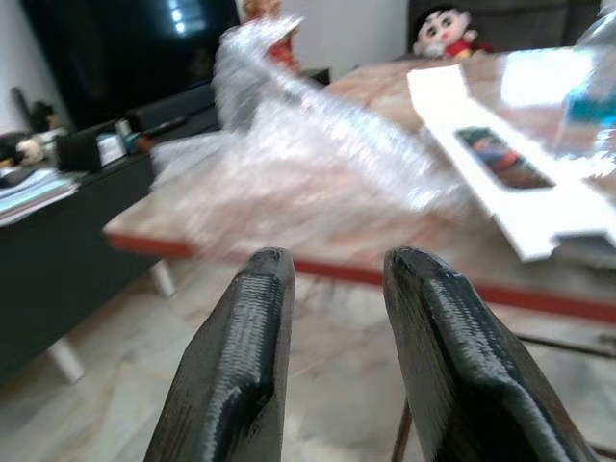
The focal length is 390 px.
<question>How far back from the lens is the plastic wrap @ (308, 164)? In meters, please. Roughly is fine. Digits only.</question>
<answer>0.30</answer>
<question>depth of the spot at pixel (560, 282)
In meters, please. Roughly is fine. Digits only.</question>
<answer>0.22</answer>
<question>Estimate depth: the spot at pixel (526, 247). In meters, please. Roughly is fine. Digits only.</question>
<answer>0.20</answer>
<question>The spot at pixel (542, 245) closer than 0.5 meters to the lens? (Y/N)</question>
<answer>Y.</answer>
<question>Next: the spot at pixel (558, 247) or the spot at pixel (20, 223), which is closer to the camera?</question>
<answer>spot at pixel (558, 247)</answer>
<question>Find the distance between the spot at pixel (462, 169) and the camera. In meters, please. Roughly is fine. Digits only.</question>
<answer>0.28</answer>
